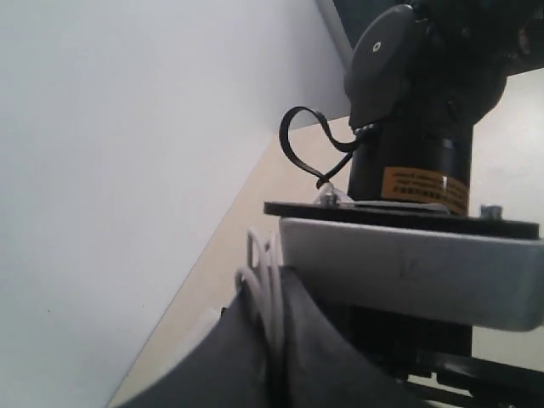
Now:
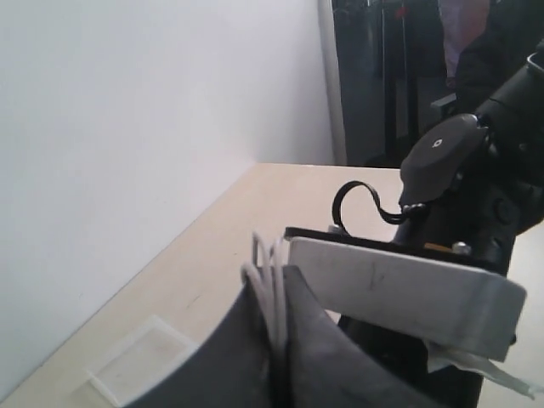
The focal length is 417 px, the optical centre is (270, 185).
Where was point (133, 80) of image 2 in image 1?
[123, 102]
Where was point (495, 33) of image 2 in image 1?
out of view
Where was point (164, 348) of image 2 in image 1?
hidden
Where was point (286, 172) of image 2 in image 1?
[303, 136]
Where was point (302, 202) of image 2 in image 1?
[322, 162]
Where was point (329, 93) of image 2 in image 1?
[331, 38]
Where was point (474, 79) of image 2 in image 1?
out of view
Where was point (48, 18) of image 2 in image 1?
[26, 76]
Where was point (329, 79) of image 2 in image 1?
[326, 24]
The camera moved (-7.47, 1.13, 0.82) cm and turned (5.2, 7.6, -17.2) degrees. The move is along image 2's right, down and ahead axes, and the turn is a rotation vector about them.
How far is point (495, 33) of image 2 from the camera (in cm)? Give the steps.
Same point in image 1: out of view, so can't triangulate
Estimated depth ~ 119.7 cm
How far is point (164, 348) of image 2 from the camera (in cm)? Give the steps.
Same point in image 1: hidden, so can't triangulate
Estimated depth ~ 56.7 cm
